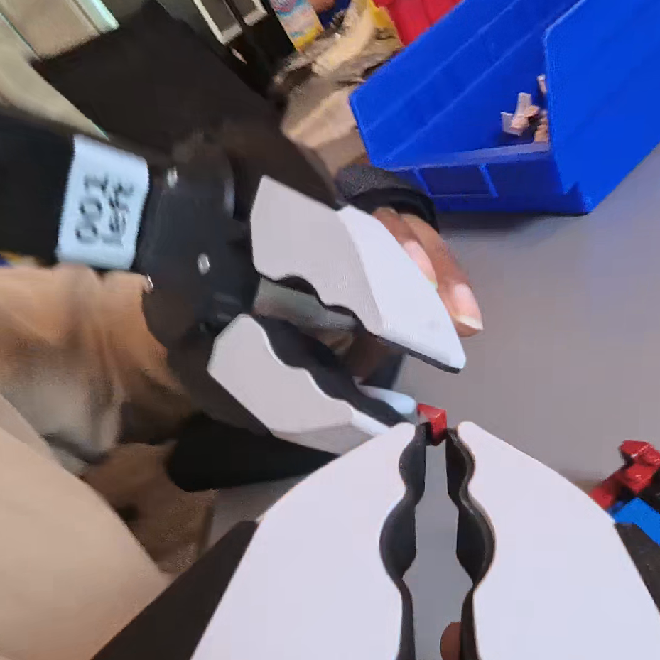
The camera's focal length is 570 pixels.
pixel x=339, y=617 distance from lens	7.2 cm.
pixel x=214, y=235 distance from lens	21.5 cm.
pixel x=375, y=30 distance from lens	122.3 cm.
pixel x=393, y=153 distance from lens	51.2 cm.
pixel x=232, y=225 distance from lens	21.1 cm.
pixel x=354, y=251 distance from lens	16.5 cm.
